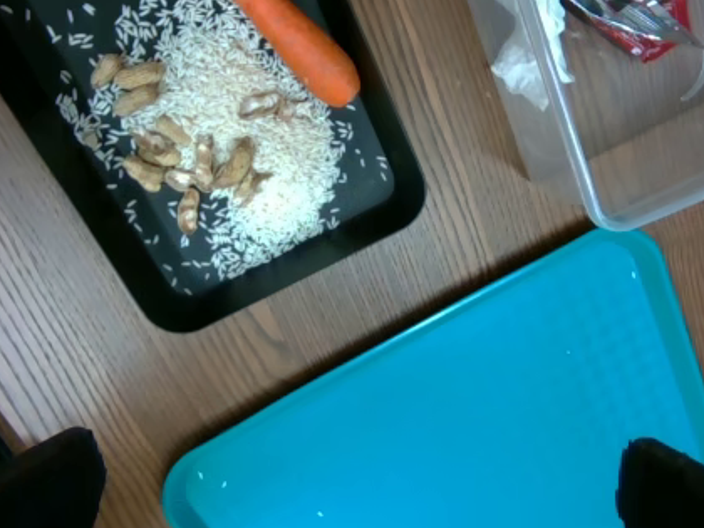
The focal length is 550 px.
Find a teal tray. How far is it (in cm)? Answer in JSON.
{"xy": [436, 458], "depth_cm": 43.2}
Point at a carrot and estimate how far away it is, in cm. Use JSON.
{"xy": [310, 52], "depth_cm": 30.9}
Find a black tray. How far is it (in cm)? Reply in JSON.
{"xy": [183, 297], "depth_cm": 35.9}
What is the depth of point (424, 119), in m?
0.36
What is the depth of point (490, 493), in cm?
45.2
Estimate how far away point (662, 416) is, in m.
0.46
